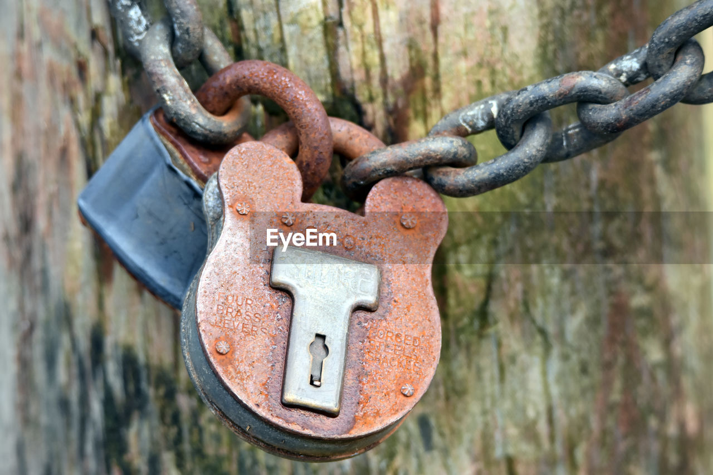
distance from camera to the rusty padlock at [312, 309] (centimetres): 23
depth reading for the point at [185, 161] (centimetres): 25
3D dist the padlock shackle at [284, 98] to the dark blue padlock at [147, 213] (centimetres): 5
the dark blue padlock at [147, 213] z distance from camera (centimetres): 25
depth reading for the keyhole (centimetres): 22
